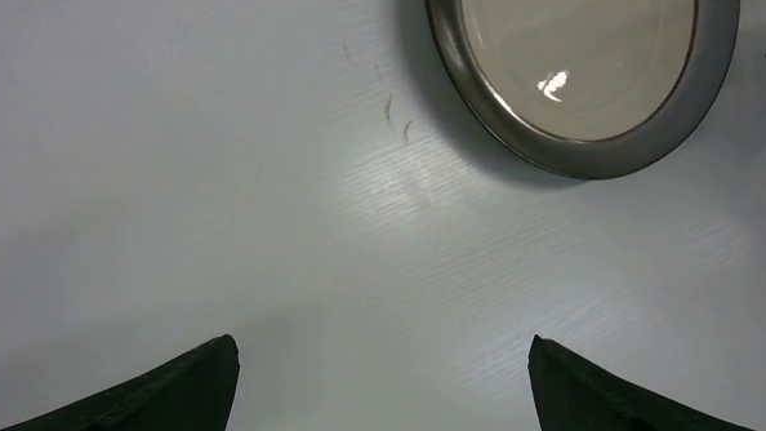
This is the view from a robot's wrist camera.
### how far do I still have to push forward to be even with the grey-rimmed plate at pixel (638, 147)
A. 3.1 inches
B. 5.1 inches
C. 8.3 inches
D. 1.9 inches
C

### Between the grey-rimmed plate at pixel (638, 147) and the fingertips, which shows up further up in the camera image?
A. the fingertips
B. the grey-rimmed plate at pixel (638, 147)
B

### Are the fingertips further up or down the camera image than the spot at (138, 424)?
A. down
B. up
B

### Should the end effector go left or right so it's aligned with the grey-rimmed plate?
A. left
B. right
B

